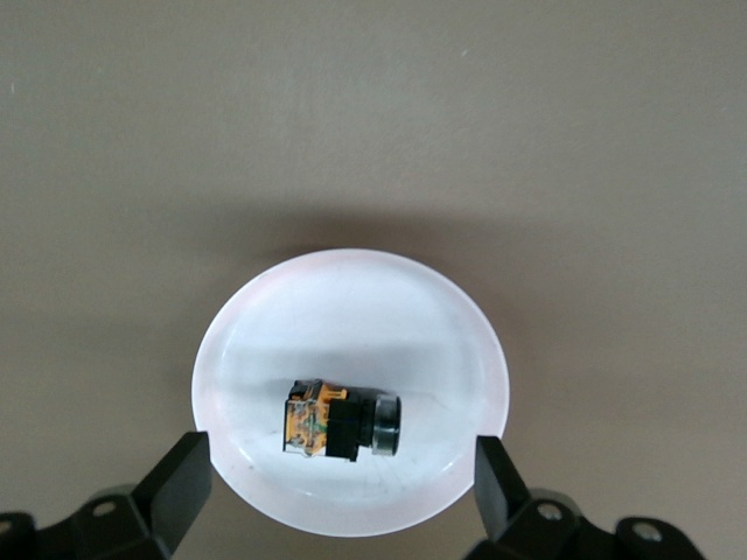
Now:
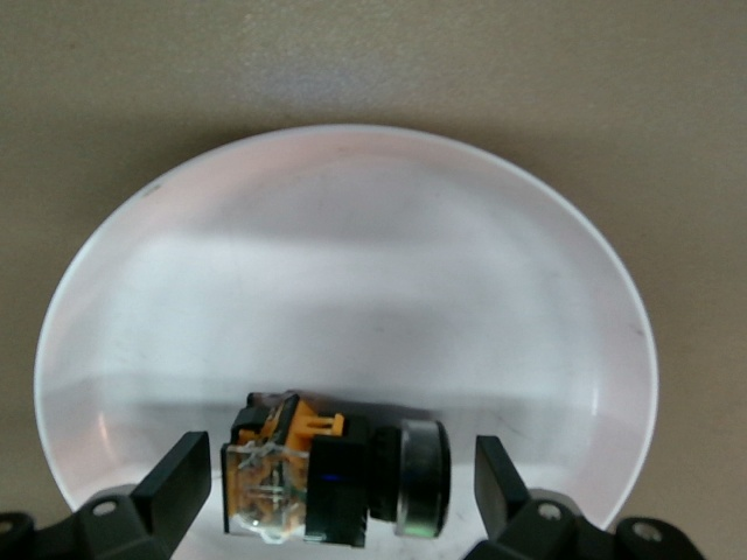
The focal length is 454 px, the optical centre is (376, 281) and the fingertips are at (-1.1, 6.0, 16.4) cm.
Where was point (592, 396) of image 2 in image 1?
[481, 381]
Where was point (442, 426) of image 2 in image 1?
[398, 397]
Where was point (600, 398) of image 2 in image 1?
[485, 382]
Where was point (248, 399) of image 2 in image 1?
[295, 383]
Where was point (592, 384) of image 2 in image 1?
[480, 374]
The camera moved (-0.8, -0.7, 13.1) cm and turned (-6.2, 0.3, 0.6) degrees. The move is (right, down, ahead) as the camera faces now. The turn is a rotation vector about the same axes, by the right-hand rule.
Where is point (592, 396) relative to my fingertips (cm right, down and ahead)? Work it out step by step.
In image 1: (481, 381)
Lens distortion: small
Without the rotation = (481, 381) rotated by (6.2, -0.3, -0.6) degrees = (477, 329)
Parallax in x = 477 - 592 = -115 px
Pixels from centre = 477 - 376 = 101 px
Depth = (focal length × move right - pixels from centre × move ahead) / parallax = (454 × (-0.8) - 101 × 13.1) / (-115) = (-363.2 - 1323.1) / (-115) = -1686.3 / (-115) = 14.7 cm
Right of the camera = (x - centre x) × depth / focal length = (592 - 376) × 14.7 / 454 = 7.0 cm
Down from the camera = (y - centre y) × depth / focal length = (396 - 281) × 14.7 / 454 = 3.7 cm
From the fingertips = (right, down, depth) - fingertips = (7.0, 3.7, 14.7) - (-1.1, 6.0, 16.4) = (8.1, -2.3, -1.7) cm
Is that point where the fingertips would close? no
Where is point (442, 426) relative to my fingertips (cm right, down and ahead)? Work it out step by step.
In image 1: (398, 397)
Lens distortion: small
Without the rotation = (398, 397) rotated by (6.2, -0.3, -0.6) degrees = (396, 346)
Parallax in y = 346 - 426 = -80 px
Pixels from centre = 346 - 281 = 65 px
Depth = (focal length × move down - pixels from centre × move ahead) / parallax = (454 × (-0.7) - 65 × 13.1) / (-80) = (-317.8 - 851.5) / (-80) = -1169.3 / (-80) = 14.6 cm
Right of the camera = (x - centre x) × depth / focal length = (442 - 376) × 14.6 / 454 = 2.1 cm
Down from the camera = (y - centre y) × depth / focal length = (426 - 281) × 14.6 / 454 = 4.7 cm
From the fingertips = (right, down, depth) - fingertips = (2.1, 4.7, 14.6) - (-1.1, 6.0, 16.4) = (3.2, -1.3, -1.8) cm
Is that point where the fingertips would close? maybe
